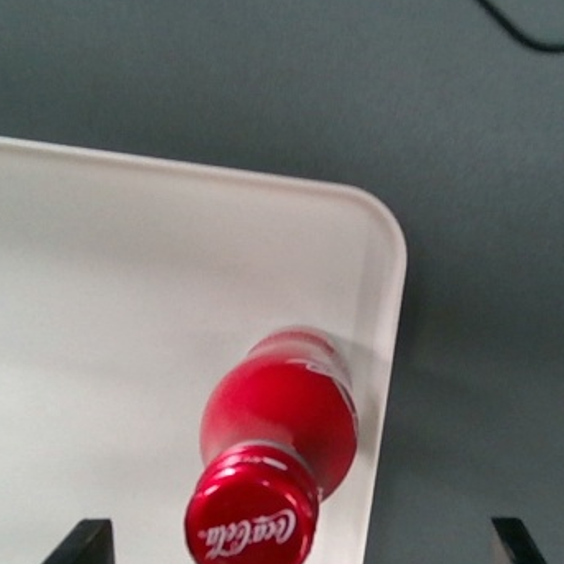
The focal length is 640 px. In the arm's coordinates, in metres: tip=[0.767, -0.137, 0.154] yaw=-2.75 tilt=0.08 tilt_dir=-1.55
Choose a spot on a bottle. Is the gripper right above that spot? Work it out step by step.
Bottle: at (258, 457)
Where the gripper would land: (294, 529)
Error right in the picture ≈ -0.008 m
Error up in the picture ≈ 0.021 m
Picture right, in the arm's axes = (cos(yaw), sin(yaw)) = (cos(-2.75), sin(-2.75)) = (-0.924, -0.382)
Picture up, in the arm's axes = (-sin(yaw), cos(yaw)) = (0.382, -0.924)
Move = error right × picture right + error up × picture up = -0.008 × (-0.924, -0.382) + 0.021 × (0.382, -0.924) = (0.015, -0.016) m
Target = tip + move = (0.767, -0.137) + (0.015, -0.016) = (0.782, -0.153) m
Distance to move = √(0.015² + (-0.016)²) = 0.022 m
Lined up (within 0.02 m)? 0.022 ≥ 0.02, so no
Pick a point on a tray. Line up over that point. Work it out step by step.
Tray: at (28, 311)
Where the gripper would land: (294, 529)
Error right in the picture ≈ -0.130 m
Error up in the picture ≈ 0.048 m
Picture right, in the arm's axes = (cos(yaw), sin(yaw)) = (cos(-2.75), sin(-2.75)) = (-0.924, -0.382)
Picture up, in the arm's axes = (-sin(yaw), cos(yaw)) = (0.382, -0.924)
Move = error right × picture right + error up × picture up = -0.130 × (-0.924, -0.382) + 0.048 × (0.382, -0.924) = (0.138, 0.005) m
Target = tip + move = (0.767, -0.137) + (0.138, 0.005) = (0.905, -0.132) m
Distance to move = √(0.138² + 0.005²) = 0.138 m
Lined up to begin with (within 0.02 m)? 0.138 ≥ 0.02, so no
